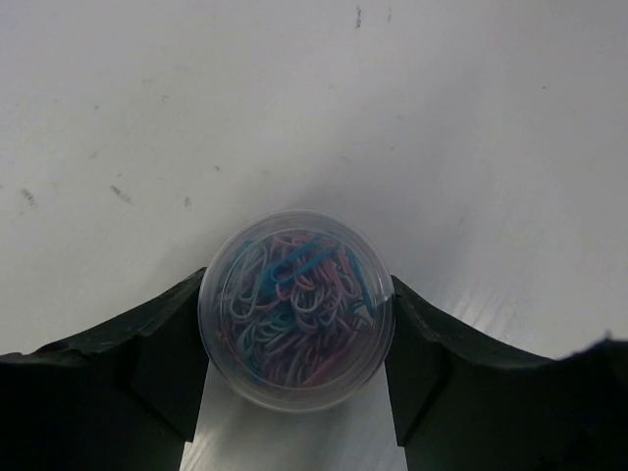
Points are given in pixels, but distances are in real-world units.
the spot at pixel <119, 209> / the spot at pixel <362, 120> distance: 11.7 cm
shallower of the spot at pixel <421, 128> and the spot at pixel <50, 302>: the spot at pixel <50, 302>
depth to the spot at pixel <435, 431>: 8.0 cm
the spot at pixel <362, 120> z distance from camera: 18.4 cm
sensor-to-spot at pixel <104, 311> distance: 15.2 cm
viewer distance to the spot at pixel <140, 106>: 17.2 cm
